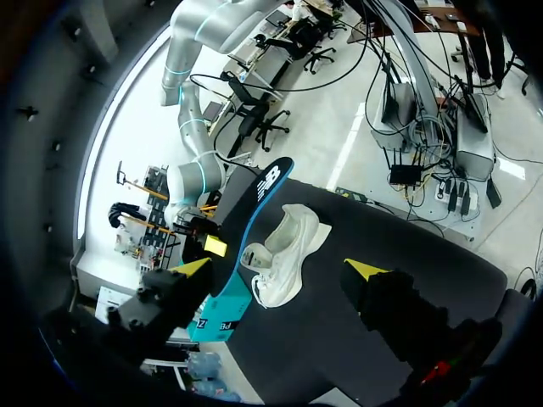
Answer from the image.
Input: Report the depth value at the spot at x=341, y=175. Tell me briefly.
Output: Roughly 1.4m.
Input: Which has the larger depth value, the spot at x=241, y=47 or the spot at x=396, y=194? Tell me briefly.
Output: The spot at x=241, y=47 lies farther out.
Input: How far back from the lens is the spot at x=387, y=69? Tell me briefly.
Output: Around 0.7m.
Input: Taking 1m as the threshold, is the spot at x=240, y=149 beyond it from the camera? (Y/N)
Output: Y
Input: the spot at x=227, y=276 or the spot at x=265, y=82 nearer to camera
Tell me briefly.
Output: The spot at x=227, y=276 is nearer.
